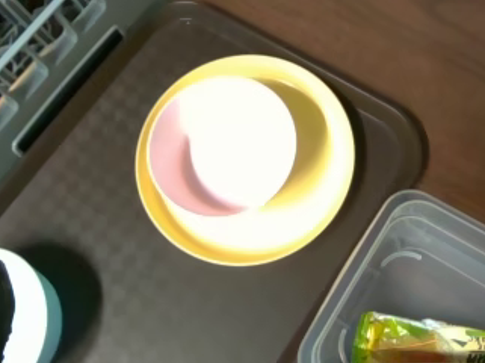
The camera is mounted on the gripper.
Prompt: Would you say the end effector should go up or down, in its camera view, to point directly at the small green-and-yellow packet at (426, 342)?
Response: down

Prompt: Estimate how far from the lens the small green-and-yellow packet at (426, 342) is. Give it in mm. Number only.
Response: 339

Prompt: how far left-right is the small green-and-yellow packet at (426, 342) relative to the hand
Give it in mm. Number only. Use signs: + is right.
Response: 123

